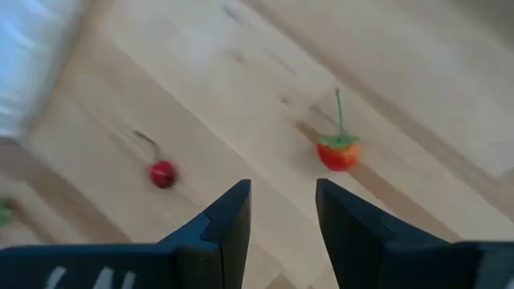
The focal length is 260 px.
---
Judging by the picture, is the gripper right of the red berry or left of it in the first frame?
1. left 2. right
2.
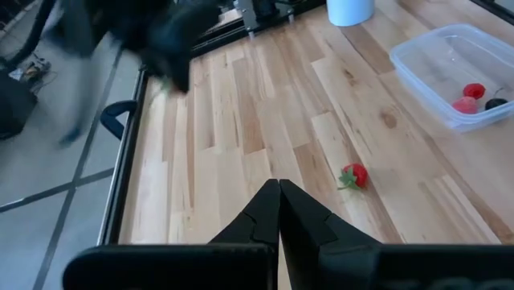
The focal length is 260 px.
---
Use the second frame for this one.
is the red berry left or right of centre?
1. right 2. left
1.
